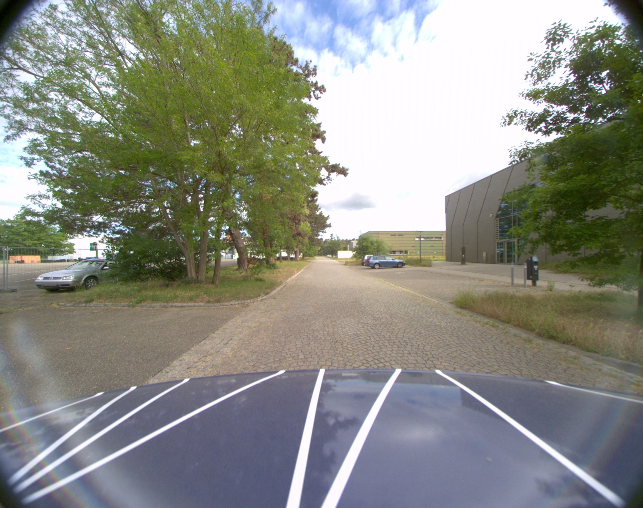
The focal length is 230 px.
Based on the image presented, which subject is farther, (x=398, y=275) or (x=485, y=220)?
(x=485, y=220)

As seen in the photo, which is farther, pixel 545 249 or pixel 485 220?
pixel 485 220

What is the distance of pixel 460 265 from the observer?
25601mm

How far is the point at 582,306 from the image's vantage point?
245 inches

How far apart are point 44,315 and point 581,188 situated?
14016mm

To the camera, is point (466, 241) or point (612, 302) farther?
point (466, 241)

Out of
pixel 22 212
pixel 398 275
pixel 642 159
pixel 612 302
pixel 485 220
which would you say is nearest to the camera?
pixel 642 159

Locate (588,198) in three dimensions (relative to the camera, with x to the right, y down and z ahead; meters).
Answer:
(5.97, -1.31, 5.07)

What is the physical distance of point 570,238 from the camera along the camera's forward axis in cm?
460

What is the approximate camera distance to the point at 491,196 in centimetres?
2525

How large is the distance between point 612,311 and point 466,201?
27705 millimetres

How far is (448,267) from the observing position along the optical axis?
75.9 feet

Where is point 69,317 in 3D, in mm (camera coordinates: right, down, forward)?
(-7107, 1724, 6341)

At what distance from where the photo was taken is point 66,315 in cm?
673

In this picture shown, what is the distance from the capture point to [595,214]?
18.4ft

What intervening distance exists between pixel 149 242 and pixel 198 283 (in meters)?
3.45

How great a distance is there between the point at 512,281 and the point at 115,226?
24.3 meters

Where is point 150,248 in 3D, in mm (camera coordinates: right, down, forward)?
(-7600, -351, 9942)

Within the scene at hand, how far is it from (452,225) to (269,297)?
32.3 meters

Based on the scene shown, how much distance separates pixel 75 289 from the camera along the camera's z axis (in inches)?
377

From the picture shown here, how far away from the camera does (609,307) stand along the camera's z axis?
6481 millimetres

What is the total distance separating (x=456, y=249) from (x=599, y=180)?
3054 cm

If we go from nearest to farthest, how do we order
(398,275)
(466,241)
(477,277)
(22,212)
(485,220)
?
(22,212), (477,277), (398,275), (485,220), (466,241)
